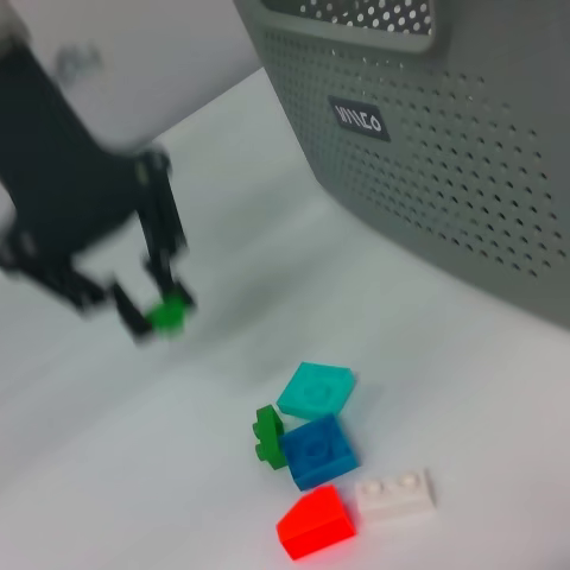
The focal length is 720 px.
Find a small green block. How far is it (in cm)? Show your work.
Location: (267, 428)
Edge pixels: (265, 406), (272, 467)
Size in pixels = sqrt((272 - 265)**2 + (467 - 406)**2) = 61 px
Physical size ~ 3.3 cm
Depth = focal length * physical size / size in pixels = 720 * 3.3 / 61 = 39.0 cm
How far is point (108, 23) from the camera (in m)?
0.783
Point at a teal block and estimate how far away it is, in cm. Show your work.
Location: (317, 391)
Edge pixels: (286, 388), (348, 396)
Size in pixels = sqrt((348 - 286)**2 + (396 - 388)**2) = 63 px
Physical size ~ 3.5 cm
Depth = focal length * physical size / size in pixels = 720 * 3.5 / 63 = 40.0 cm
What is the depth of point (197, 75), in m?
0.842
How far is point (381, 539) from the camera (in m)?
0.319
